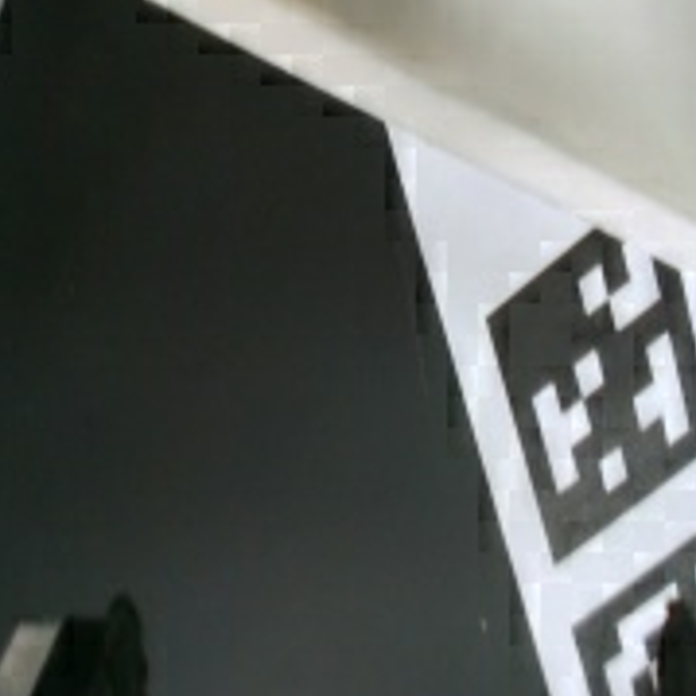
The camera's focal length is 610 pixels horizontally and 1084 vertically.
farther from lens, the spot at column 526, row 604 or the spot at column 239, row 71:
The spot at column 526, row 604.
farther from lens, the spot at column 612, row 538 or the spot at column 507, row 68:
The spot at column 612, row 538.
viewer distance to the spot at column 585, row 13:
15.3 centimeters.
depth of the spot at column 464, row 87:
15.8 centimeters.
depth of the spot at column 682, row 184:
16.0 centimeters.
